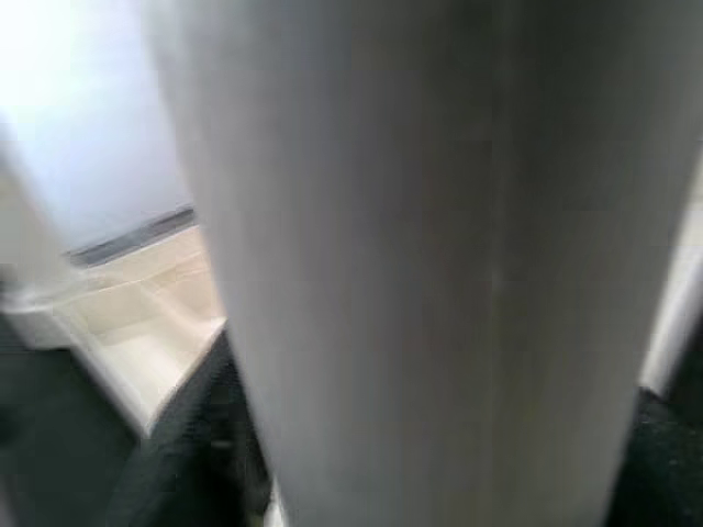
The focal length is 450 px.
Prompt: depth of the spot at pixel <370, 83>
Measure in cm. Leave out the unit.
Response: 4.2

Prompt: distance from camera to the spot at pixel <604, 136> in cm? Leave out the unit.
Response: 4.3

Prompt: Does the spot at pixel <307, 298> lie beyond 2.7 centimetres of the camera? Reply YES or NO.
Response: YES.

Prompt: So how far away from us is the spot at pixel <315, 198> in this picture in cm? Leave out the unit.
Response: 4.8

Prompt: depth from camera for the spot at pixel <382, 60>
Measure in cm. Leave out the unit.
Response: 4.1

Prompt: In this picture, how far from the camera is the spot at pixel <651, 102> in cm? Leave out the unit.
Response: 4.4

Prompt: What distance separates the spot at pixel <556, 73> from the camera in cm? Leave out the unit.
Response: 4.1

